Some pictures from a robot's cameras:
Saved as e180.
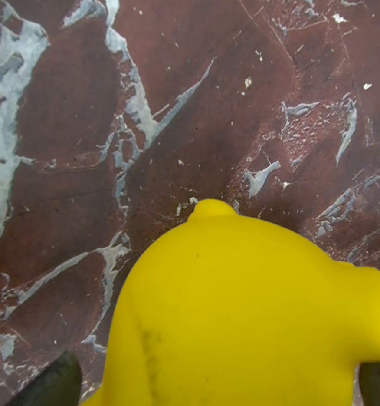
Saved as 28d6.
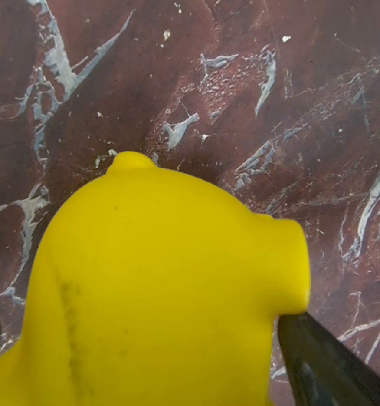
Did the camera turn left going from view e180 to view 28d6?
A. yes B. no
B. no
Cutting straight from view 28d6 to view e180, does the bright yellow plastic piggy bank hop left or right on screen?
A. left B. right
B. right
